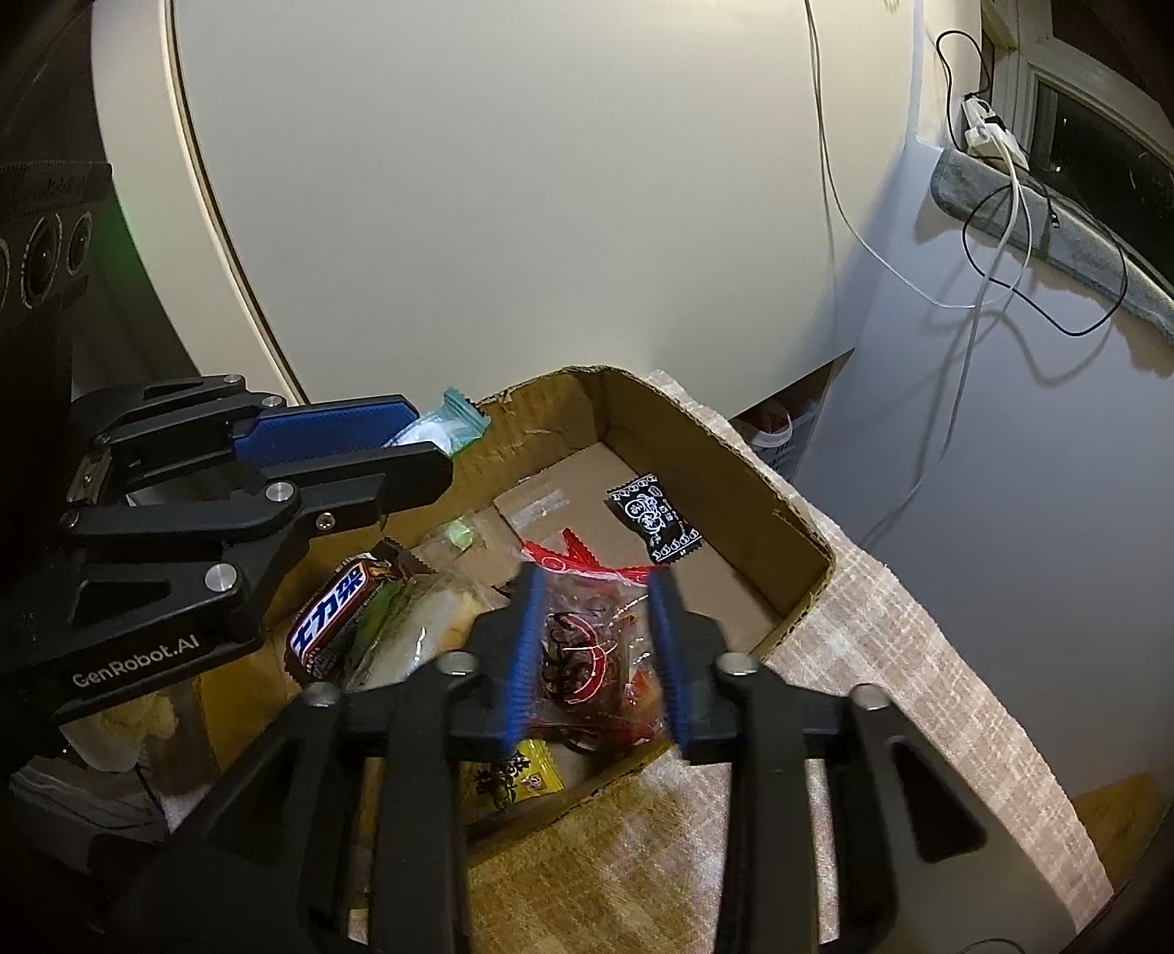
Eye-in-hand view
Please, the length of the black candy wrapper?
5.0 cm.
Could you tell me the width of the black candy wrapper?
2.3 cm.
